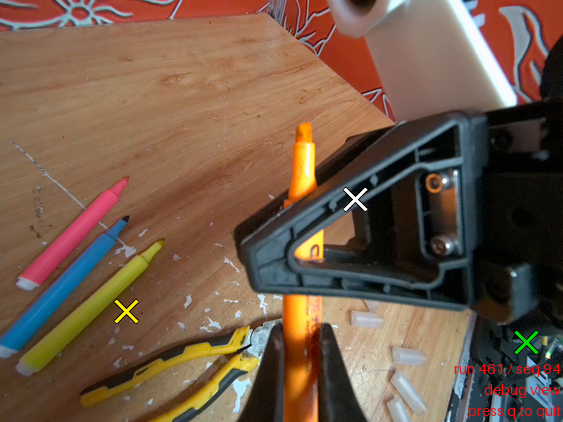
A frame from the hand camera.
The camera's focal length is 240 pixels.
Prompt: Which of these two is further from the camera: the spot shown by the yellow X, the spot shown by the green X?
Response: the spot shown by the green X

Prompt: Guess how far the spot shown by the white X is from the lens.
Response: about 7.6 centimetres

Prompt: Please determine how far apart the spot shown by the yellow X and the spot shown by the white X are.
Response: about 23.9 centimetres

